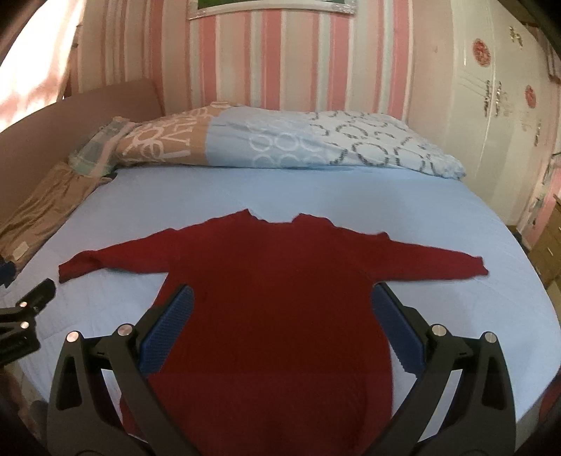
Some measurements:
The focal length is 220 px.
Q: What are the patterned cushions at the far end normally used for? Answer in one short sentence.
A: Pillows are normally used to rest your head on while lying down or sleeping.
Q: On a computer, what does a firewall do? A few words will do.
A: Filters network traffic
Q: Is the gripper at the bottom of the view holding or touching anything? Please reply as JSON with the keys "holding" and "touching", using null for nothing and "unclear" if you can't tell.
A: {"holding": null, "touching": "unclear"}
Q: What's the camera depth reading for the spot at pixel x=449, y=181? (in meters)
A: 0.810 meters.
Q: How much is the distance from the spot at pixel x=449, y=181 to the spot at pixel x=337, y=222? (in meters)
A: 0.751 meters.
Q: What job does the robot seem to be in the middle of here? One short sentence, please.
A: It seems to be folding or straightening a piece of clothing laid out flat.
